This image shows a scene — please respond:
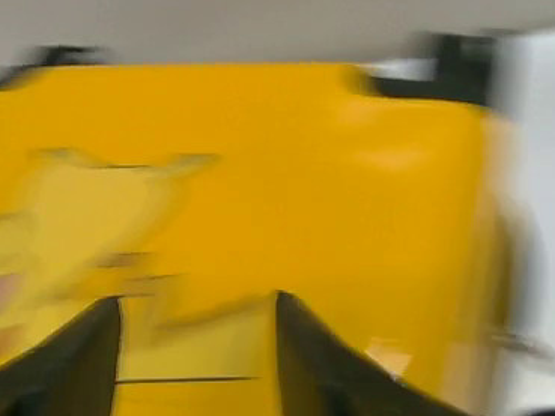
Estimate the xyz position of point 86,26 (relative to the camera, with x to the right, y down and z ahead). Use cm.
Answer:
(-21.3, -20.3, 65.1)

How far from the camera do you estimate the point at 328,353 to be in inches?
4.06

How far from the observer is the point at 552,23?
65.0 cm

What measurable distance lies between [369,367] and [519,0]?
64.8 cm

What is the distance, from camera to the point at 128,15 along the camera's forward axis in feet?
2.12

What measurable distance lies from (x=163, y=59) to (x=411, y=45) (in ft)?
0.92

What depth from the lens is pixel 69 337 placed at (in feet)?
0.36

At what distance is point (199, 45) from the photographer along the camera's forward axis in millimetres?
677

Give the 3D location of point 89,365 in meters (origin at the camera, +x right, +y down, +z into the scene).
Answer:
(-0.036, 0.030, 0.109)

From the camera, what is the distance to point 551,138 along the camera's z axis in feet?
1.74

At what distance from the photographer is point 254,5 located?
0.64 metres

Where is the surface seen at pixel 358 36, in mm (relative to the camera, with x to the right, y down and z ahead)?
(88, -189, 677)

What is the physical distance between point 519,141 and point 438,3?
19.8cm

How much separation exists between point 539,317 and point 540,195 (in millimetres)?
111

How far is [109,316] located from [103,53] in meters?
0.61

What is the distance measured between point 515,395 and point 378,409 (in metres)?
0.37

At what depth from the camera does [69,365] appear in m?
0.10

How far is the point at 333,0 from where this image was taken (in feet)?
2.11
